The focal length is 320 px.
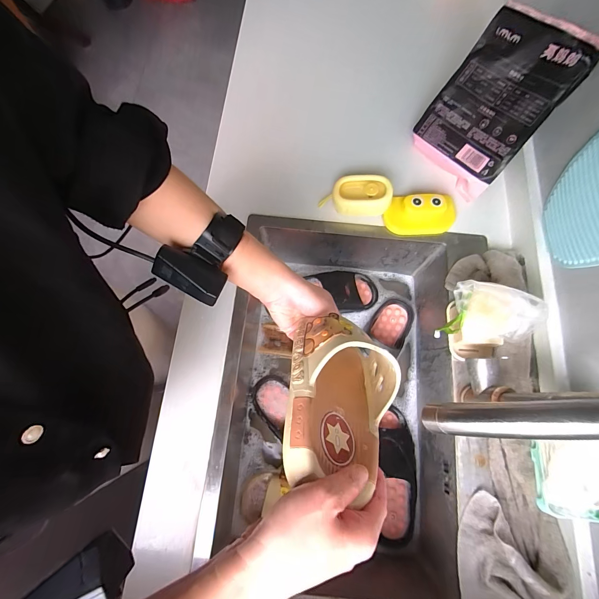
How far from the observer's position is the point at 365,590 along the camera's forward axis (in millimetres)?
453

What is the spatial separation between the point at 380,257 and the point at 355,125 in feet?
2.77

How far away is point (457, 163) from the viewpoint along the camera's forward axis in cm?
57.8

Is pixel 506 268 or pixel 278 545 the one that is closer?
pixel 278 545

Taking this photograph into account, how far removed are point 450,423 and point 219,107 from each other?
1.83 m

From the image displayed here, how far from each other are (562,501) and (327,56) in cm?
131.5

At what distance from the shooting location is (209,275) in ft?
1.03

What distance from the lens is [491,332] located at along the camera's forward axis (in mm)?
469

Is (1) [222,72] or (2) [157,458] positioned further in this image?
(1) [222,72]

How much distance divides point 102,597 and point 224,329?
0.36 meters

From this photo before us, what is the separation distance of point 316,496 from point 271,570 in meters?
0.04

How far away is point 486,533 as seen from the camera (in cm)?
44.0

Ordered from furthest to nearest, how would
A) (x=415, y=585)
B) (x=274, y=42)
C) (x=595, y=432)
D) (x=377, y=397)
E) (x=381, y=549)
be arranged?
(x=274, y=42)
(x=381, y=549)
(x=415, y=585)
(x=377, y=397)
(x=595, y=432)

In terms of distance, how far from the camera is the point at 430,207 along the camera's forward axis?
1.839 ft

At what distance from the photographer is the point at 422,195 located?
0.56 metres

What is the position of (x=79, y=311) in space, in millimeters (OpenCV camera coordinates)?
(-172, 9, 247)

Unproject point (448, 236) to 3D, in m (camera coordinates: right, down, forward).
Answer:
(0.276, -0.117, 0.586)

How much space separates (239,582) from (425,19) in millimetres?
1250

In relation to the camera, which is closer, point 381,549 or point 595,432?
point 595,432

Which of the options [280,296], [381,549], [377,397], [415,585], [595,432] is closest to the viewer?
[595,432]

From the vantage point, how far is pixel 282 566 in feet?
0.61

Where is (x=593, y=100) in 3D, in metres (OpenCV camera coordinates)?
(0.423, -0.287, 0.456)

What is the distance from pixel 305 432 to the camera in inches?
9.55
